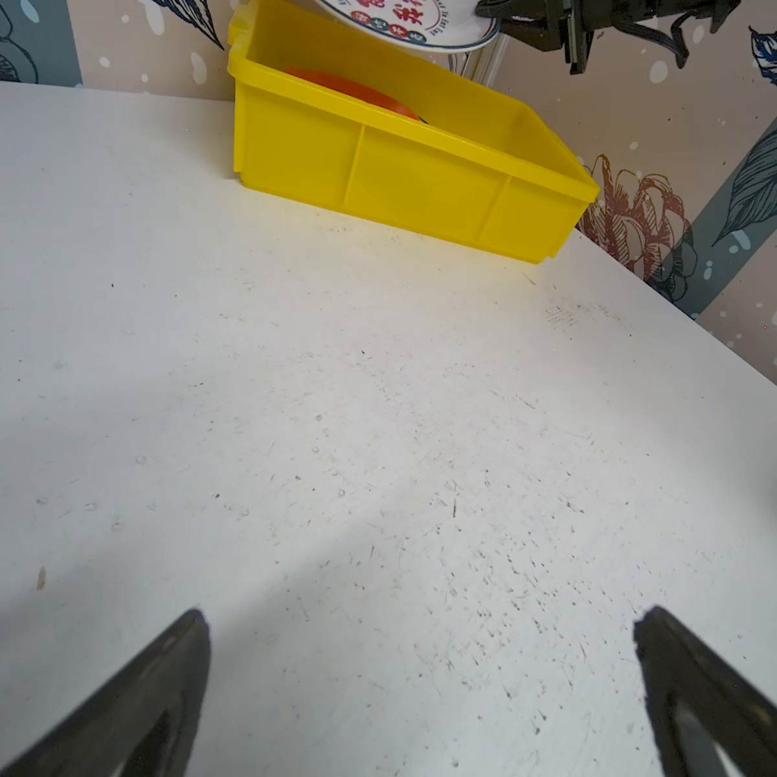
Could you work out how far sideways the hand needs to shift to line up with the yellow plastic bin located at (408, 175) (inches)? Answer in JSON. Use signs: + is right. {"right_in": -0.5}
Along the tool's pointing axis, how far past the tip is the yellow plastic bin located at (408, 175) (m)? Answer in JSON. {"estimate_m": 0.387}
